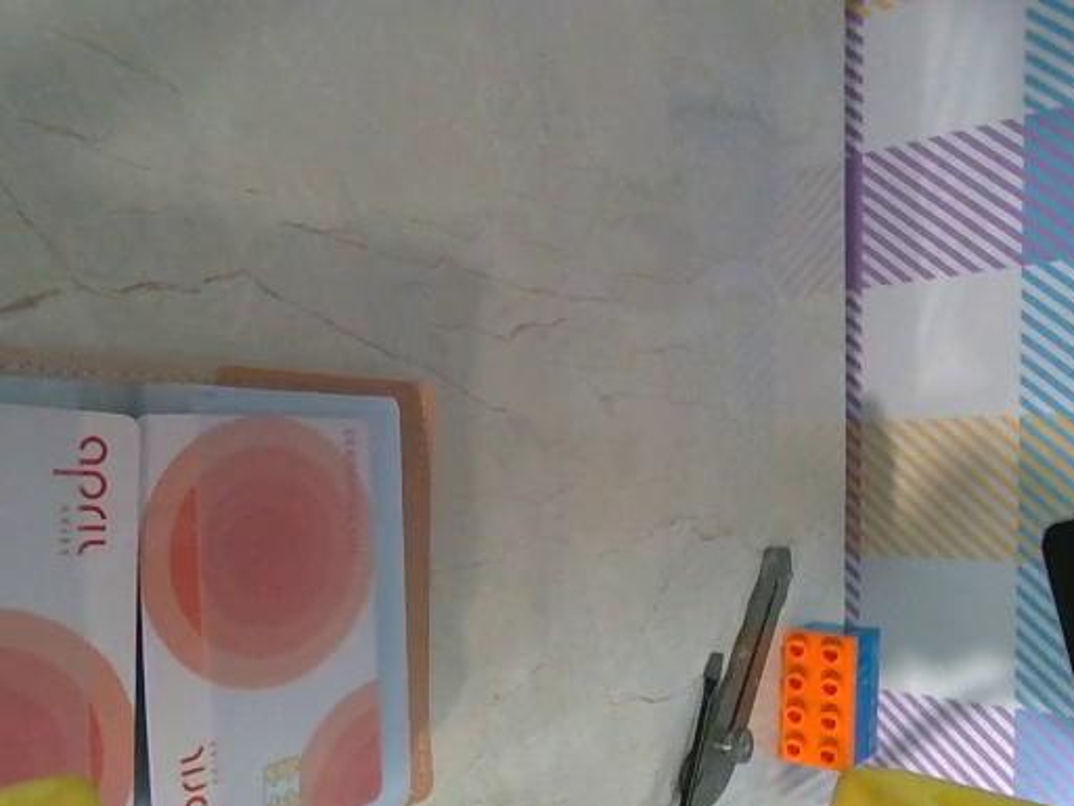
Q: Checking: how far is the orange brick from my camera right now? Measure in m. Number only.
A: 0.393
Q: Distance from the orange brick located at x=821, y=696 to the small screwdriver located at x=731, y=733? Measure in m. Number only.
A: 0.077
Q: From this vantage point, how far off is the small screwdriver? Measure in m. Number only.
A: 0.345
Q: How long would the orange brick be if I held it up to a ruler? Measure in m. Number only.
A: 0.063
